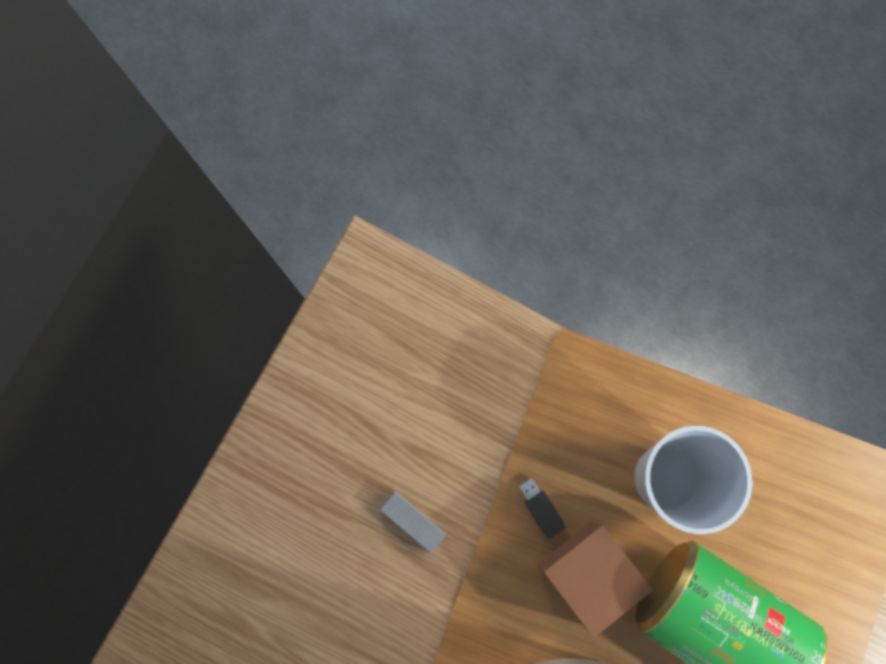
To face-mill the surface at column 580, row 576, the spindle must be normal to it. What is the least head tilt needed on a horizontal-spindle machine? 90°
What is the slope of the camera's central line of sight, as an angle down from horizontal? 81°
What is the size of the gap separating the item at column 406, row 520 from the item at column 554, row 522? 64 millimeters
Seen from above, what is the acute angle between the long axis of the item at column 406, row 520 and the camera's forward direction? 50°
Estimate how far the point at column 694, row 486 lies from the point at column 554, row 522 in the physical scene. 110 millimeters
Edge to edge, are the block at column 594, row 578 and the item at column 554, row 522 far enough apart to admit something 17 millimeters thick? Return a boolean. false
